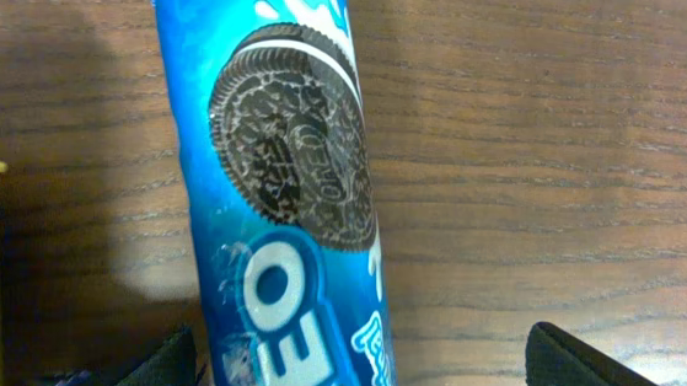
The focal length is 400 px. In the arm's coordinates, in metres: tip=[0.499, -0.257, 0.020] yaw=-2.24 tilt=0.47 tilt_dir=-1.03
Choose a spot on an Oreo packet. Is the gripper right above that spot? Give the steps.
Oreo packet: pixel (258, 57)
Spot straight below the gripper: (354, 356)
Offset right in the picture: about -0.022 m
Offset up in the picture: about 0.063 m
Picture right, in the arm's axes = (cos(yaw), sin(yaw)) = (cos(-2.24), sin(-2.24)) = (-0.620, -0.784)
Picture up, in the arm's axes = (-sin(yaw), cos(yaw)) = (0.784, -0.620)
Move = offset right * picture right + offset up * picture up = -0.022 * (-0.620, -0.784) + 0.063 * (0.784, -0.620) = (0.063, -0.022) m
Goal = tip + move = (0.499, -0.257) + (0.063, -0.022) = (0.562, -0.279) m
Distance to move = sqrt(0.063^2 + (-0.022)^2) = 0.067 m
Lined up (within 0.02 m)? 0.067 >= 0.02, so no
